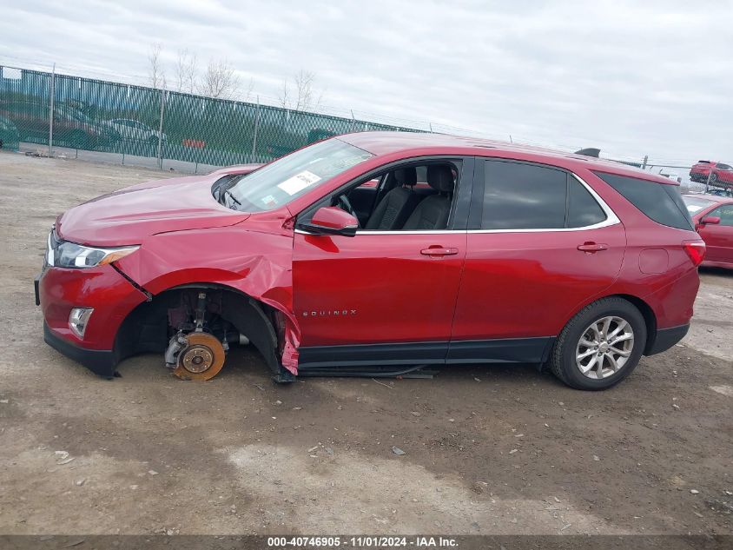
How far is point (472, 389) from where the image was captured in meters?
5.01

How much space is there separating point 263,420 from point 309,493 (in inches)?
31.3

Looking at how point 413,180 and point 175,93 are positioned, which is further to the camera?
point 175,93

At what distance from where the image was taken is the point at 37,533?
281 cm

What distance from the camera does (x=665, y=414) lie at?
16.5ft

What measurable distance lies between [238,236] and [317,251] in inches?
19.9

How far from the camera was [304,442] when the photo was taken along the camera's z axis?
12.7ft

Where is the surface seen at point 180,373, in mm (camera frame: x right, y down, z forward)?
(-1247, 657, 4399)

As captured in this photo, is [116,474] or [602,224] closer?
[116,474]

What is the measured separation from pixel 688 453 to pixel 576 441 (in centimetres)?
78

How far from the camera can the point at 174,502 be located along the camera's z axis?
3.14 metres

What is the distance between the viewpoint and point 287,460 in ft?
12.0

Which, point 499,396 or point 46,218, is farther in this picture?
point 46,218

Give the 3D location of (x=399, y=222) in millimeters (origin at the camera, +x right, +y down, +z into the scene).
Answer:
(238, -381, 4801)

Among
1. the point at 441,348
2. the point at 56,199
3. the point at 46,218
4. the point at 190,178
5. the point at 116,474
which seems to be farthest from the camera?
the point at 56,199

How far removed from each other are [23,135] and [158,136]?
12.4 ft

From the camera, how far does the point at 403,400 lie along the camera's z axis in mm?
4601

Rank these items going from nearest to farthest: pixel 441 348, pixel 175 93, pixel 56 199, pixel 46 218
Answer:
pixel 441 348
pixel 46 218
pixel 56 199
pixel 175 93

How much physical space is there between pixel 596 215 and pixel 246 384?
112 inches

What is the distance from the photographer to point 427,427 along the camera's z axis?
4.28 meters

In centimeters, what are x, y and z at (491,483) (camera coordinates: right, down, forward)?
(71, 118, 371)

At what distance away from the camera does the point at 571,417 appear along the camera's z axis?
4737 mm

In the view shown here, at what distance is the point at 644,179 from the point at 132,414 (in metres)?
4.15
